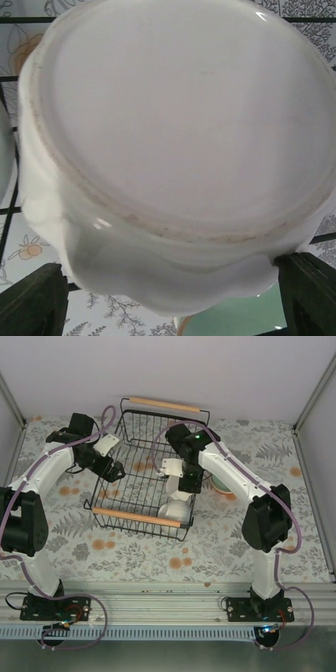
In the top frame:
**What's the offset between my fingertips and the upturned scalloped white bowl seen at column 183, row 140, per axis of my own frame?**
right 0.3 centimeters, then up 3.9 centimeters, then forward 1.9 centimeters

